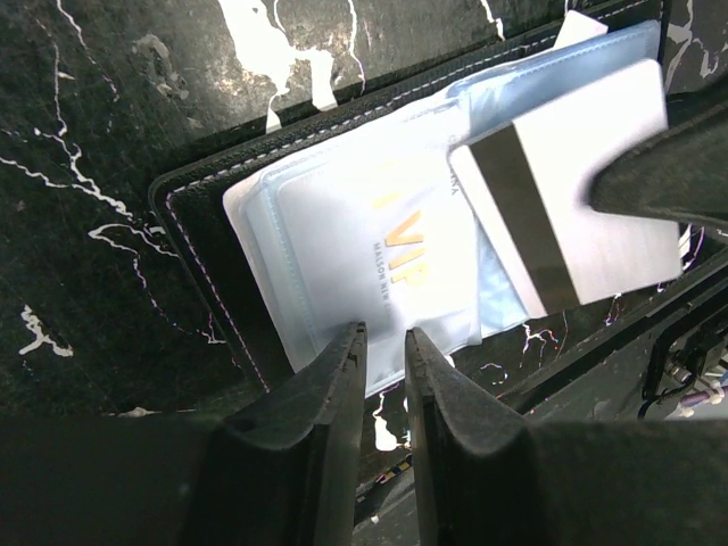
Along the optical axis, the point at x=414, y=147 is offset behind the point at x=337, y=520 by 3.3 centimetres.
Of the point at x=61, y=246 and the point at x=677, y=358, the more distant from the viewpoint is the point at x=677, y=358.
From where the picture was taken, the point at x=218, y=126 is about 10.8 centimetres away.
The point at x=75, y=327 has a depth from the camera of 11.5 centimetres.
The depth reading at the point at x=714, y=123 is 11.3 centimetres.
